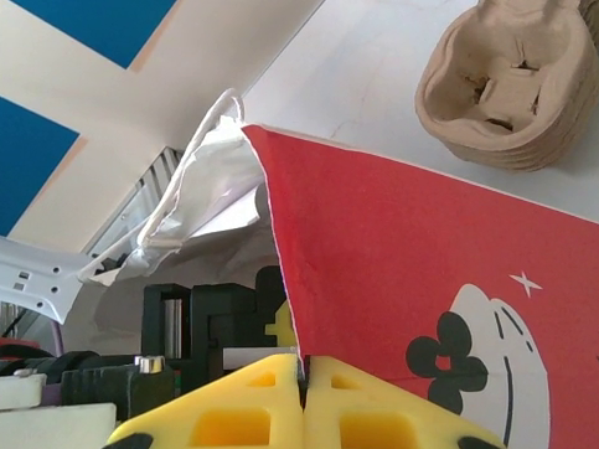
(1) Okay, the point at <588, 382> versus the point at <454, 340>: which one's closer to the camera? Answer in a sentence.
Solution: Looking at the point at <588, 382> and the point at <454, 340>, what sits nearer the lens is the point at <454, 340>.
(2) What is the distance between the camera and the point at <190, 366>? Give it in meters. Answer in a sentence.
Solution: From the viewpoint of this photo, the point at <190, 366> is 0.144 m away.
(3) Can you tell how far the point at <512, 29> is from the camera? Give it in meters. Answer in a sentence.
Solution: Seen from the camera, the point at <512, 29> lies at a depth of 0.330 m.
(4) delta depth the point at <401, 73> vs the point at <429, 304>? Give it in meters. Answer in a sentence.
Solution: The distance from the camera to the point at <401, 73> exceeds that to the point at <429, 304> by 0.381 m.
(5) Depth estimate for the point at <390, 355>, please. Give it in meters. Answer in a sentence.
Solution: The estimated depth of the point at <390, 355> from the camera is 0.109 m.
